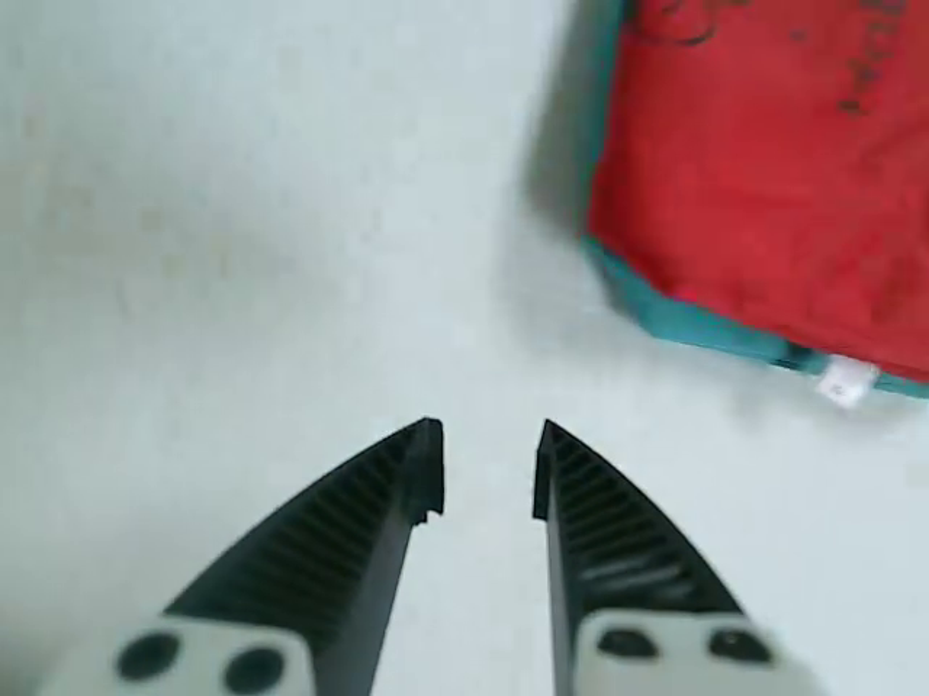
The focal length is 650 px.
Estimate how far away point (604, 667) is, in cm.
7.2
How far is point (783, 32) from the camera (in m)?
0.209
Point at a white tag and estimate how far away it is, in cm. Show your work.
Position in the image: (846, 380)
Edge pixels: (824, 369), (868, 392)
Apparent span = √((868 - 824)² + (392 - 369)²) = 50 px
Real span ≈ 1.9 cm
Distance from the camera = focal length × real span / apparent span = 650 × 1.9 / 50 = 24.7 cm
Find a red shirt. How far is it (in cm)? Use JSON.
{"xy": [768, 160], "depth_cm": 20.7}
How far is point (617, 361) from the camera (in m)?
0.237
